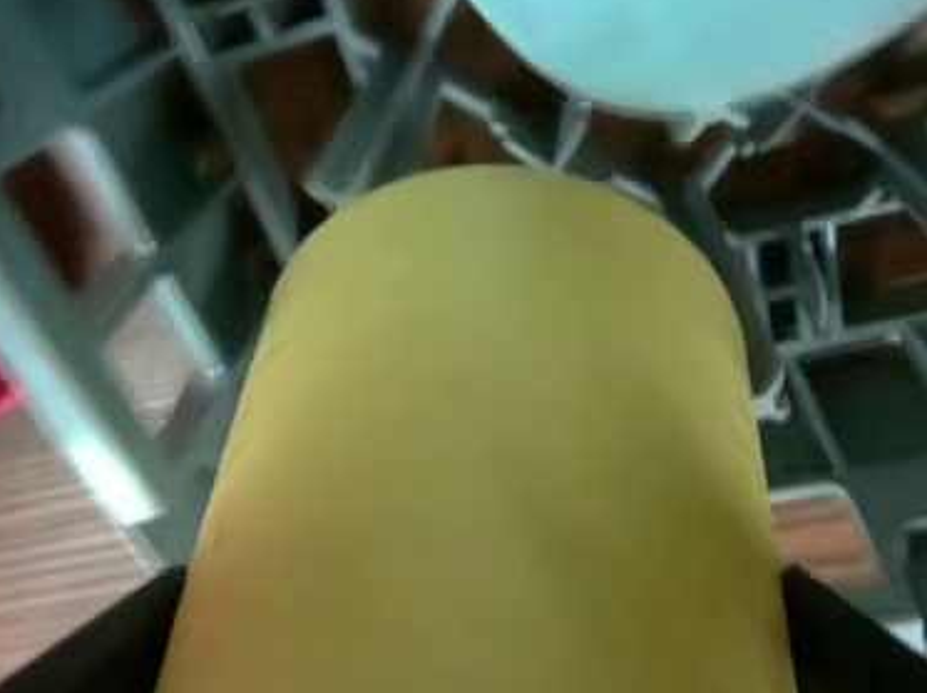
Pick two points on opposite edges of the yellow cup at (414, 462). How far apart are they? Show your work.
Physical size ≈ 6.0 cm
Edges: (222, 462), (761, 462)
Size in pixels = 761 - 222 = 539 px
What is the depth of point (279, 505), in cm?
7.7
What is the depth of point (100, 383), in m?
0.134
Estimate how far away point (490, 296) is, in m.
0.087
